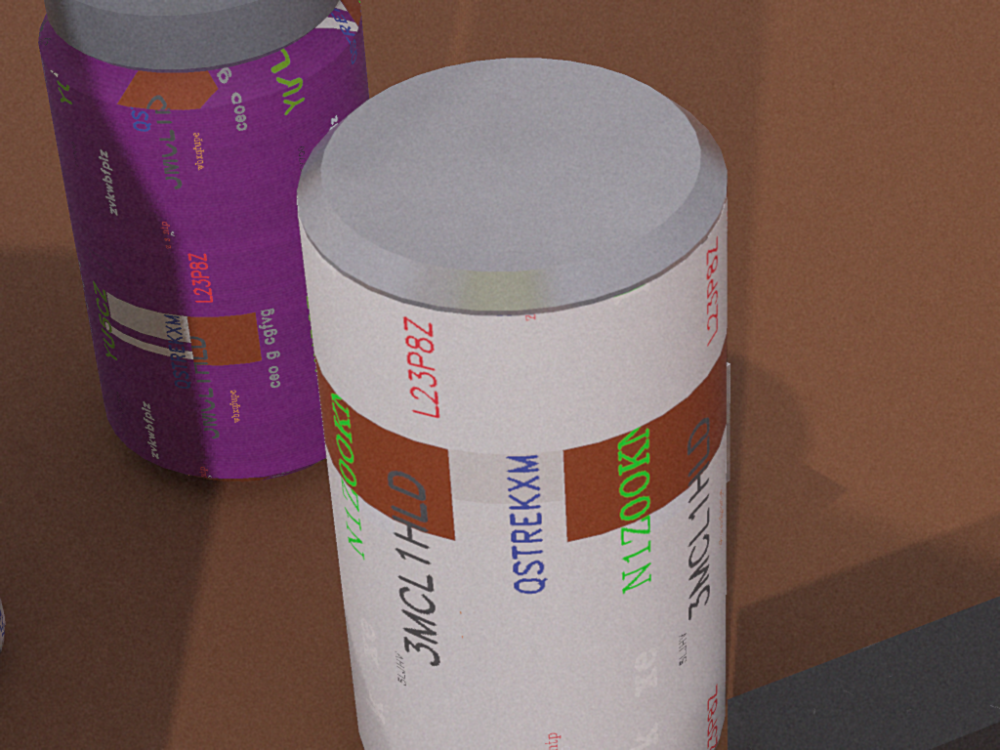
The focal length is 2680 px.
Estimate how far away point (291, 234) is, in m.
0.500
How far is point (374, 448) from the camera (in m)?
0.413
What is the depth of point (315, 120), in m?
0.491
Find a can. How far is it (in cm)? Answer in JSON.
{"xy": [524, 407], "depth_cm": 39.6}
